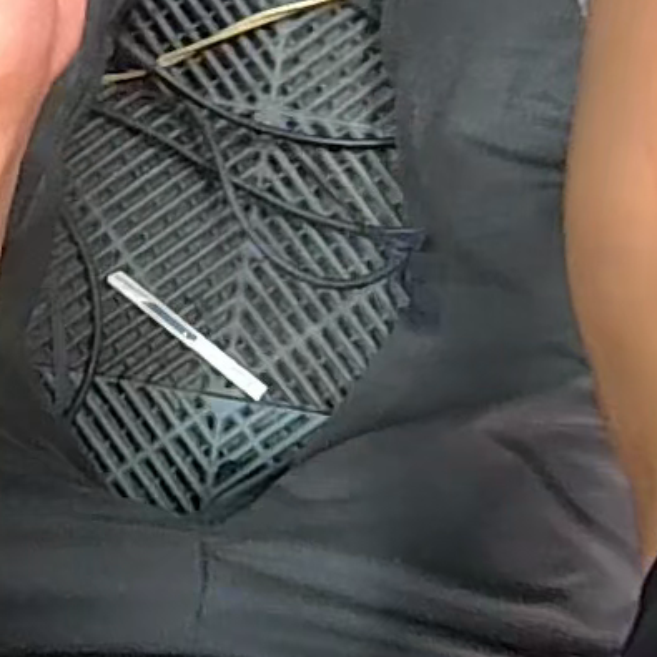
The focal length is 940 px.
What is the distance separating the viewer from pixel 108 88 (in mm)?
631

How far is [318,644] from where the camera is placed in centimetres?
45.7

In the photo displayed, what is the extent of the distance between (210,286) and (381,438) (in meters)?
0.19

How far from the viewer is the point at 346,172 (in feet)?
2.16

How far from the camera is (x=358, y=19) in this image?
0.66 metres

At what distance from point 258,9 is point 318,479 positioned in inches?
13.36

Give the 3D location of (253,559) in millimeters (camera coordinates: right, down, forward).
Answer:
(-39, 118, 475)

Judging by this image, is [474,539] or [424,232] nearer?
[474,539]

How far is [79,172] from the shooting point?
24.60 inches

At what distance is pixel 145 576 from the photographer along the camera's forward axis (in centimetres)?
44.4

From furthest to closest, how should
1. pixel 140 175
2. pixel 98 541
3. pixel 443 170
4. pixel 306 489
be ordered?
pixel 140 175 > pixel 443 170 > pixel 306 489 > pixel 98 541

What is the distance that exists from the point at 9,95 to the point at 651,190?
174 millimetres

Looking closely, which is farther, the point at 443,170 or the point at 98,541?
the point at 443,170

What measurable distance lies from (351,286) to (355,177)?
7.7 centimetres

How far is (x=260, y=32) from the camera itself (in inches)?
25.64

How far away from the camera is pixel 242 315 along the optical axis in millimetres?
638

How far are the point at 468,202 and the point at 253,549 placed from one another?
0.761 ft

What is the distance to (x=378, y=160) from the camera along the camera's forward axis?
2.161ft

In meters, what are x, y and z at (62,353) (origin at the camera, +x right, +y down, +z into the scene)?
(-0.180, 0.017, 0.612)

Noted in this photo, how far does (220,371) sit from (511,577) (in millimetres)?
236

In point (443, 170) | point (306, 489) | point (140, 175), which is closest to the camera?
point (306, 489)

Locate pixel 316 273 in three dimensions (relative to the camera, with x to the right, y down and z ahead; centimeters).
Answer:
(-1.0, -3.7, 65.0)

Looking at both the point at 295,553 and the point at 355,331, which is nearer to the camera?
the point at 295,553
